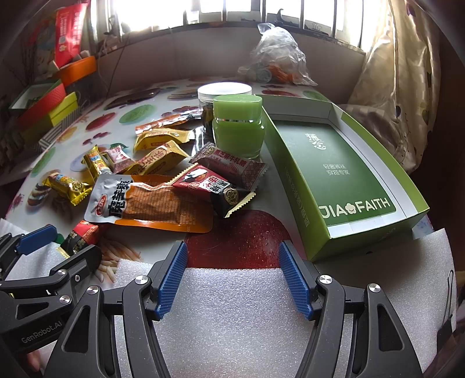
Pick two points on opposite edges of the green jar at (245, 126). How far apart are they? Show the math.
Real size ~ 5.0 cm
Edge pixels: (212, 126), (264, 126)
Size in pixels = 264 - 212 = 52 px
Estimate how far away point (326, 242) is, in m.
0.09
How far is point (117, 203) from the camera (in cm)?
13.4
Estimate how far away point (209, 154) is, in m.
0.17
